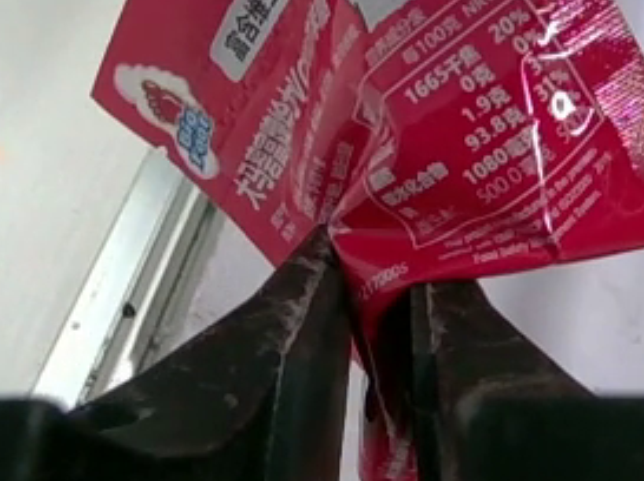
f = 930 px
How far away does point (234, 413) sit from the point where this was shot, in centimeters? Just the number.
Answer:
7.9
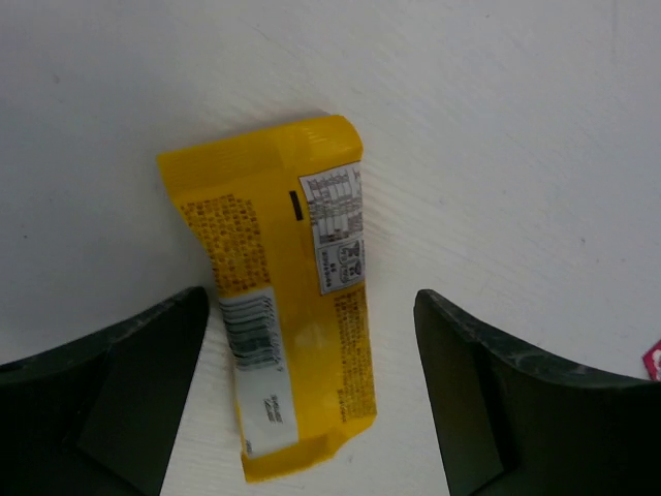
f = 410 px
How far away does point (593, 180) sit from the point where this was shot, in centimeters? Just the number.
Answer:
20.0
